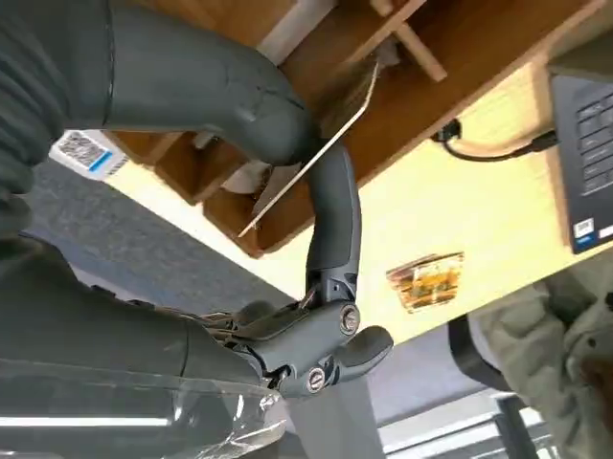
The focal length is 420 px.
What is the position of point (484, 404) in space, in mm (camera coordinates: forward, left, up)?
(3150, -1378, -1356)

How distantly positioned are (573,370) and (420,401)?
2.704 metres

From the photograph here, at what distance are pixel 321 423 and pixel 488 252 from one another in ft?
2.901

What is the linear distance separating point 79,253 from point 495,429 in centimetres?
332.3

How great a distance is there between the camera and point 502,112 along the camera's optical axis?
29.9 cm

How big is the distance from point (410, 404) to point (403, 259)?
3.075m

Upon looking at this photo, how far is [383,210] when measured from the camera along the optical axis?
361 millimetres

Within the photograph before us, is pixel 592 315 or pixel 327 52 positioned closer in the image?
pixel 327 52

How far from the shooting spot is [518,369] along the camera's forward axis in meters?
0.725

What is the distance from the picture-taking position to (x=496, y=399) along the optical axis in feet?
10.418

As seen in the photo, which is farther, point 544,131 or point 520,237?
point 520,237

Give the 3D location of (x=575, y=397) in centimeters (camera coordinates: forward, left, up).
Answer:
(64.8, -43.3, -27.1)

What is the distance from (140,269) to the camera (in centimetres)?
157.4

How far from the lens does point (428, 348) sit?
2417mm

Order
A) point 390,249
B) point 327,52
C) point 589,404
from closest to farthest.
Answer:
point 327,52
point 390,249
point 589,404

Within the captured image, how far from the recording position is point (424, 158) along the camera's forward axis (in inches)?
12.62

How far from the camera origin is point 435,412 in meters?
3.218
